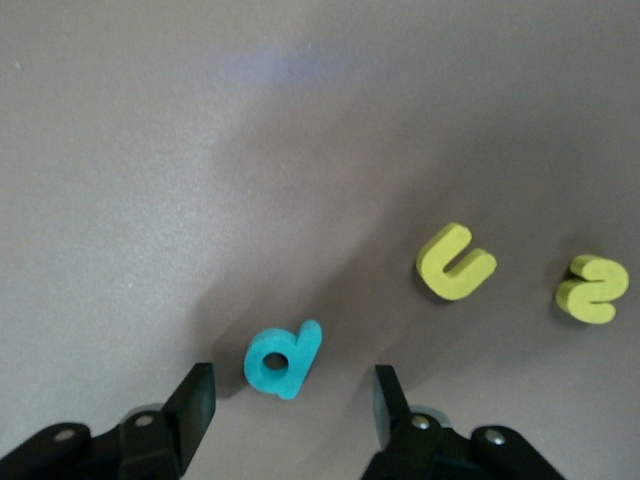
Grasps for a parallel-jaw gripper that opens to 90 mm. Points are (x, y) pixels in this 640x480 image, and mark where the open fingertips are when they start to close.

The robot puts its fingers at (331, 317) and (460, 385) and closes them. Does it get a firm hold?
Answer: No

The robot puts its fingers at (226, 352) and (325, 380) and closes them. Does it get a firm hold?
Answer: Yes

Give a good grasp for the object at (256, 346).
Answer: [[205, 328], [353, 379]]

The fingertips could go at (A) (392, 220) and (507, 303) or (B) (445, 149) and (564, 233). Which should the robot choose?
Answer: A

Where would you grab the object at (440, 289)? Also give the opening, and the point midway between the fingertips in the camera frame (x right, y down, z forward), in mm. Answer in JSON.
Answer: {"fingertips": [[404, 303], [497, 219]], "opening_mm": 47, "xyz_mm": [48, 8, 146]}

